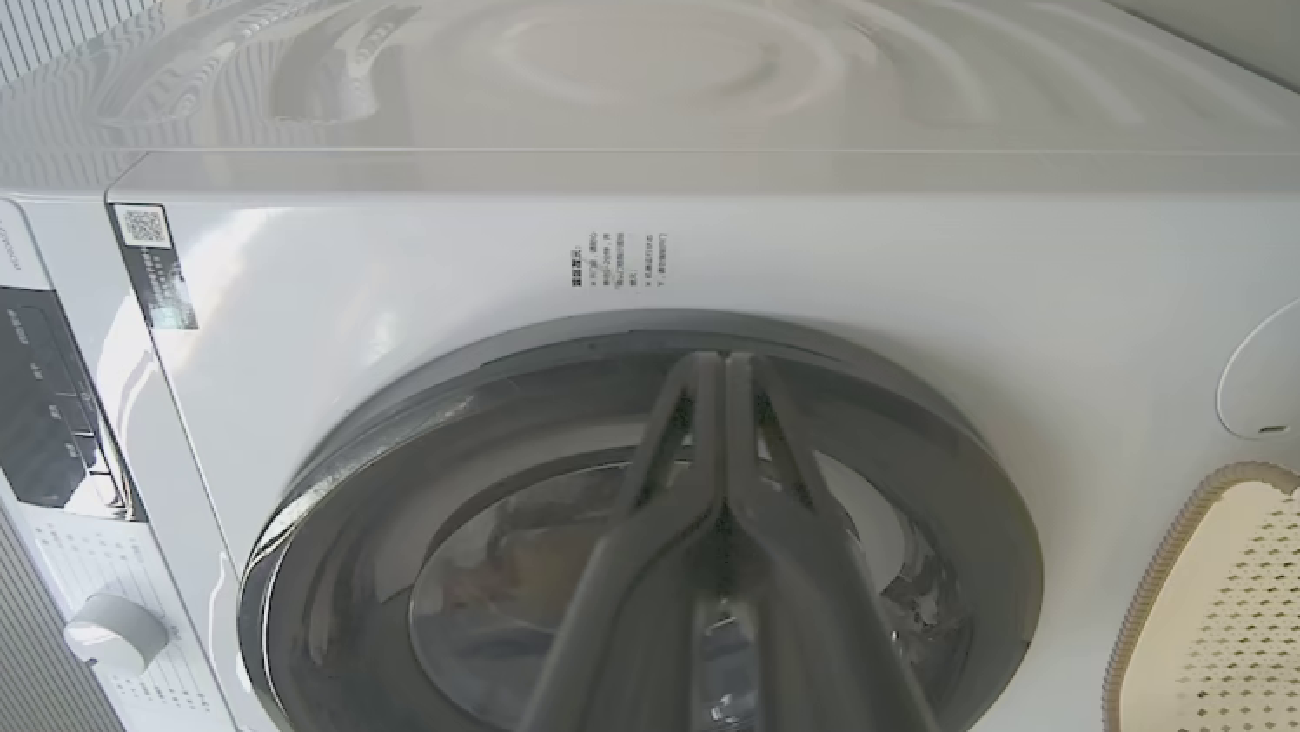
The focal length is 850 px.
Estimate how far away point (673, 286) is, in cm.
39.8
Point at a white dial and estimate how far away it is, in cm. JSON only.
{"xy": [112, 635], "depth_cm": 48.2}
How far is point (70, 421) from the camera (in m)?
0.42
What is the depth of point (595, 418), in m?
0.41
